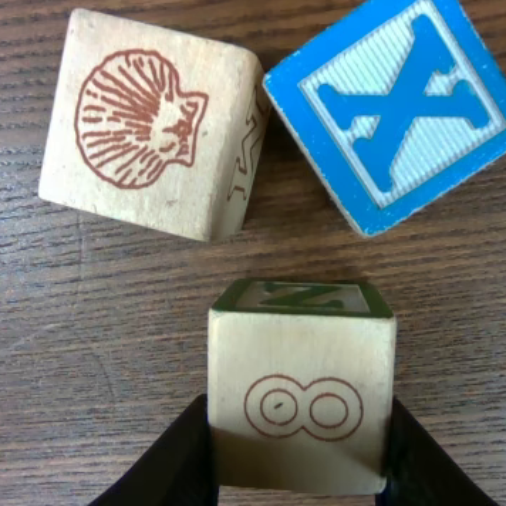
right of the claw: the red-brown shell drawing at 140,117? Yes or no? No.
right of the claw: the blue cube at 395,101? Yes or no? Yes.
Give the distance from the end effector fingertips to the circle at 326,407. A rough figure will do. 2 centimeters.
